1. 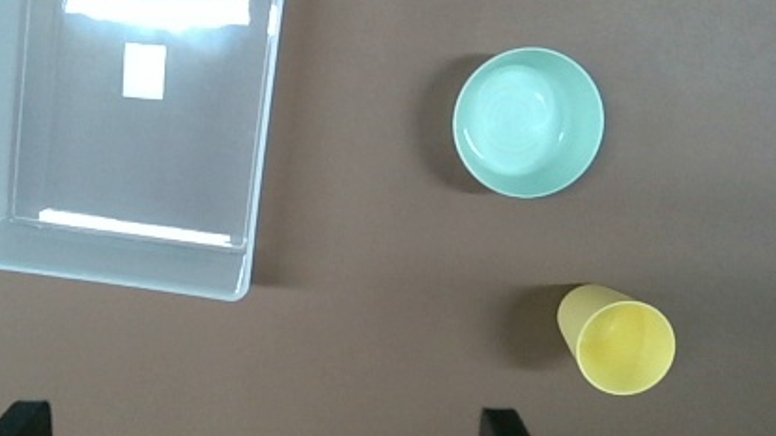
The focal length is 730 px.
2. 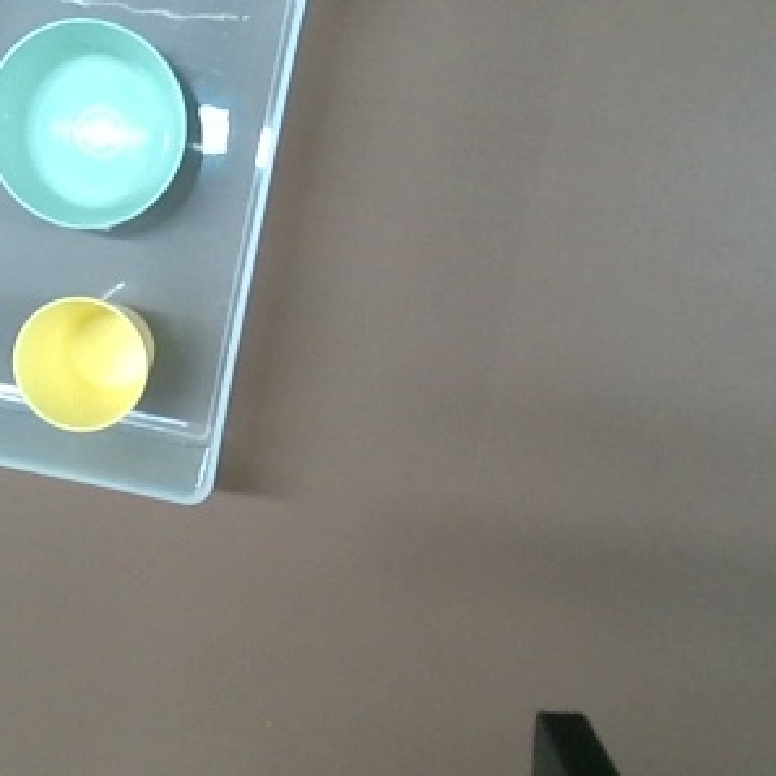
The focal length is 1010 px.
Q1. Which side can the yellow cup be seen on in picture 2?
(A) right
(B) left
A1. (B)

